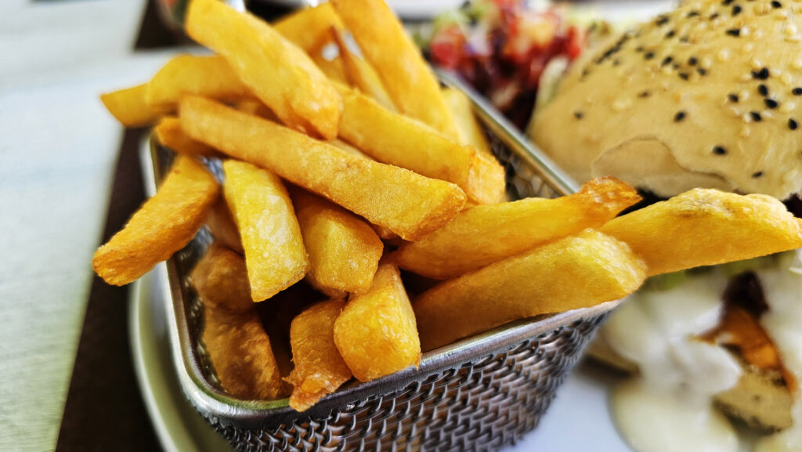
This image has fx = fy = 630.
I need the length of the golden french fry seen at 327,168. Use millimetres. Format: JSON
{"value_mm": 70}

will need to grip the golden french fry seen at 327,168, how wide is it
Use millimetres. Format: JSON
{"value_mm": 12}

I'm about to grab the basket rim. How wide is it? Use millimetres. Format: JSON
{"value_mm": 102}

